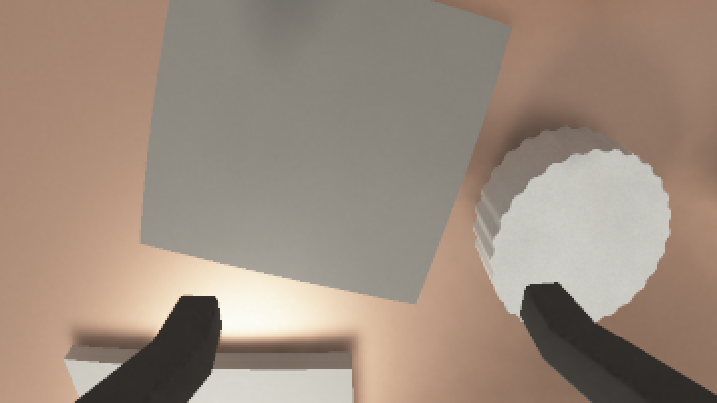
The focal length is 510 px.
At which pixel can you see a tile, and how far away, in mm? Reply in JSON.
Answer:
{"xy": [312, 124], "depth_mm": 136}

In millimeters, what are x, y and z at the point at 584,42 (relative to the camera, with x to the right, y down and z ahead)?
(64, -44, 131)

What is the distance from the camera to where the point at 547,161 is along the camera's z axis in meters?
0.126

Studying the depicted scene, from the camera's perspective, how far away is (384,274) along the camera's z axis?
0.513 ft

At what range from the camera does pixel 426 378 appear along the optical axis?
0.178m

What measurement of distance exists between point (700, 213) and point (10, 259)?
0.246 metres

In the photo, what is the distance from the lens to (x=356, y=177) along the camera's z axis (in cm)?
14.3

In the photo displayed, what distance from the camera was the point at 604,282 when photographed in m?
0.140

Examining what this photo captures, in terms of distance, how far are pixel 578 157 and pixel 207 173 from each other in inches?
3.97

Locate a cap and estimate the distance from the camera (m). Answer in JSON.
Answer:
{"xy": [573, 221], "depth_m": 0.131}

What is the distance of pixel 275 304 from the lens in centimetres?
16.3

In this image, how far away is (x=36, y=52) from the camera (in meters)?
0.125

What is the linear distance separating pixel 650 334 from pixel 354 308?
119 millimetres

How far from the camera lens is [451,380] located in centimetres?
17.9

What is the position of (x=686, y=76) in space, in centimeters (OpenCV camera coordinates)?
(10.3, -3.8, 13.5)
